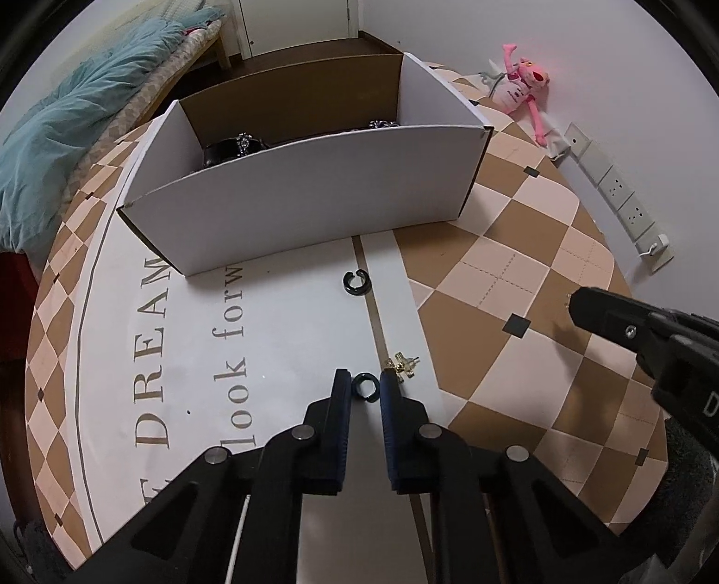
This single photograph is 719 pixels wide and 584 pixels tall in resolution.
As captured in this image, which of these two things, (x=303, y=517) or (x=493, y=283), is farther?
(x=493, y=283)

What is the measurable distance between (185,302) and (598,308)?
214mm

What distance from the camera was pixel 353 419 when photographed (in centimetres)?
12.0

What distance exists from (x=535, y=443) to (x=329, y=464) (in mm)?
112

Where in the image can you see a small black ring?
(365, 387)

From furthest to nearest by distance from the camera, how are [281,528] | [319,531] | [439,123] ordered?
[439,123] > [319,531] > [281,528]

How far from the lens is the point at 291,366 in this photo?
0.430ft

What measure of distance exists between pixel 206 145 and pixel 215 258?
0.12 metres

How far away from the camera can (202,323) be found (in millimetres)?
142

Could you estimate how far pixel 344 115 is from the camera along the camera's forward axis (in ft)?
0.65

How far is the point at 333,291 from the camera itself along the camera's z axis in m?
0.15

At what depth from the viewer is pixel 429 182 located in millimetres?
133

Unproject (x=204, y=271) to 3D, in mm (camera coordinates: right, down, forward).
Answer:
(-95, -13, 155)

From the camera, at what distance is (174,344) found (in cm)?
13.6

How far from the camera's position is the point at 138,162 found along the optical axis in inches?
4.16

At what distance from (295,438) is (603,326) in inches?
4.90

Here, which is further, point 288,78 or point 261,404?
point 288,78

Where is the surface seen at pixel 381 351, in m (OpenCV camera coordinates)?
(0.010, 0.028, 0.134)

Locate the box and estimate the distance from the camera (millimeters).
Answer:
(305,192), 123 millimeters
